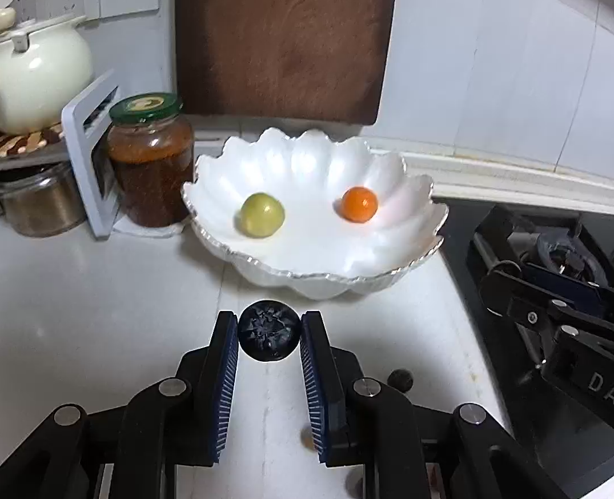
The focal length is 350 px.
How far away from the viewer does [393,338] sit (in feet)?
1.029

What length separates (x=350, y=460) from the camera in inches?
2.61

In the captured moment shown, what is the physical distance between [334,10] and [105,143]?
31.3 centimetres

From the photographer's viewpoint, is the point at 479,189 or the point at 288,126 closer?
the point at 288,126

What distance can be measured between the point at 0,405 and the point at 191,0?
47.2 cm

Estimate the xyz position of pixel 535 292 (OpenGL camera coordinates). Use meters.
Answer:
(0.098, -0.020, -0.127)

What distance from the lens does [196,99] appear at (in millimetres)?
407

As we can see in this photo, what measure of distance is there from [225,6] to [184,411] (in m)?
0.419

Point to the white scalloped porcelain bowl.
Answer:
[387,270]

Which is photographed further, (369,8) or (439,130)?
(439,130)

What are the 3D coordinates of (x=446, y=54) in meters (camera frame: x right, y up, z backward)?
(0.203, 0.267, -0.411)

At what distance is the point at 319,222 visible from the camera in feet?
1.373

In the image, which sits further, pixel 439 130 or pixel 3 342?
pixel 439 130

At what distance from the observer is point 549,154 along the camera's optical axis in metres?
0.525

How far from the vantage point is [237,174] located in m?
0.426

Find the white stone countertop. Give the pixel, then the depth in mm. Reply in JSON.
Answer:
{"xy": [15, 347], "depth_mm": 241}

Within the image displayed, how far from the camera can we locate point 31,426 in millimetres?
193

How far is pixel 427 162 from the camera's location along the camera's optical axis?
514 millimetres

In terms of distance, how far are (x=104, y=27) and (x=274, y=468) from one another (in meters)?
0.532
